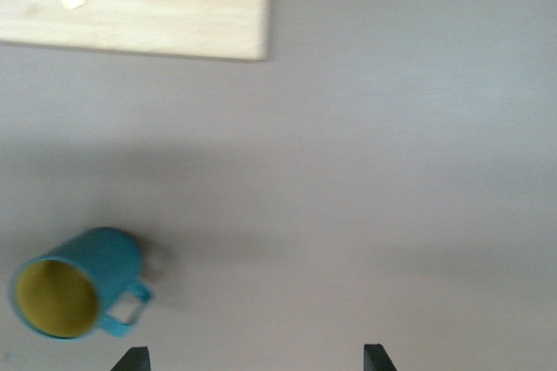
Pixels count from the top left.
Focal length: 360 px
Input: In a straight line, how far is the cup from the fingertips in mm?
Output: 278 millimetres
